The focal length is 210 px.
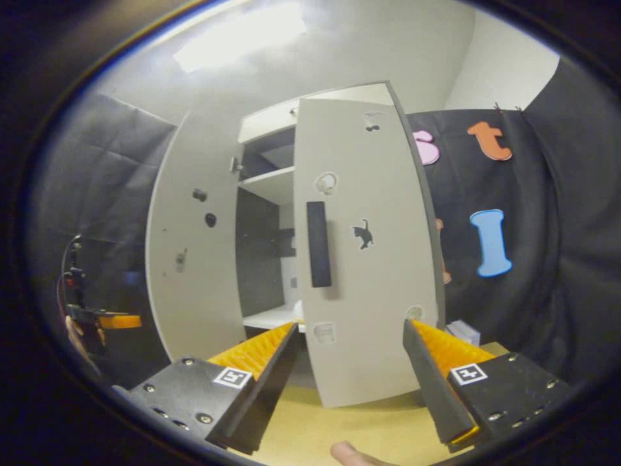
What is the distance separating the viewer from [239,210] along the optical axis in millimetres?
626

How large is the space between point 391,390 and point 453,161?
1.043m

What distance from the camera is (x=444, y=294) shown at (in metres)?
0.338

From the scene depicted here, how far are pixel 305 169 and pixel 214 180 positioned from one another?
0.279 meters

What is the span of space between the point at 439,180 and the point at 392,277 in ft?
2.341

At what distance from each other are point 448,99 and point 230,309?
9.418ft

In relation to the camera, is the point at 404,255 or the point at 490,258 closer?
the point at 404,255

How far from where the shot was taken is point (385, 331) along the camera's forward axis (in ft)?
1.086

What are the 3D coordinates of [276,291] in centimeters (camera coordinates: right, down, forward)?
(-13.8, 25.3, 76.9)

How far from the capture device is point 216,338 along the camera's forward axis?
0.420m

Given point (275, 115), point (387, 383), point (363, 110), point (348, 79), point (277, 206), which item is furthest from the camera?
point (348, 79)

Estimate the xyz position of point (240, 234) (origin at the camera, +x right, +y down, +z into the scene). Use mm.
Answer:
(-218, 5, 623)

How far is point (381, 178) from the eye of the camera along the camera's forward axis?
15.65 inches

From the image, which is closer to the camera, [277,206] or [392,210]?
[392,210]

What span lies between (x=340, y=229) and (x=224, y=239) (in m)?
0.335

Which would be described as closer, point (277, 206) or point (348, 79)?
point (277, 206)

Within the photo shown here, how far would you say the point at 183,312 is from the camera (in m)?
0.359

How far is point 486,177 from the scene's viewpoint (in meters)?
0.665

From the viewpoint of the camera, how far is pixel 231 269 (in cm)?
54.7

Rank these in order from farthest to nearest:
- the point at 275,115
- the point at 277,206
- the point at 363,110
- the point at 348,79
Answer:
the point at 348,79 → the point at 277,206 → the point at 275,115 → the point at 363,110

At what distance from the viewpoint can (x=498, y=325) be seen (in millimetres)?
556

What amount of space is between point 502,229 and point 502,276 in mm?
241

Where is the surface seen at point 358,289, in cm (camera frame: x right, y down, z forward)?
(8.2, 11.5, 35.0)
